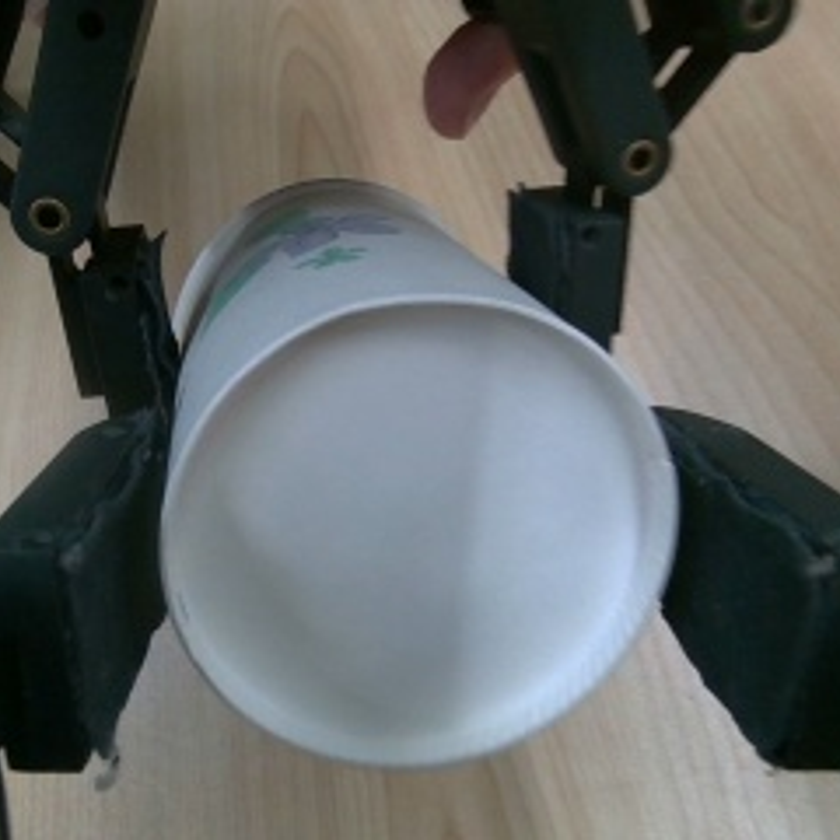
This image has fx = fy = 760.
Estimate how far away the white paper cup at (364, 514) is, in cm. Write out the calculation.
True size ≈ 4.8 cm
Endpoints: (221, 695), (532, 303)
Apparent size = √((532 − 221)² + (695 − 303)²) = 500 px
Distance = focal length × true size ÷ apparent size = 760 × 4.8 ÷ 500 = 7.3 cm
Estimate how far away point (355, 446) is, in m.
0.07
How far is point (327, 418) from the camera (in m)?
0.07
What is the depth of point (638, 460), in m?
0.07
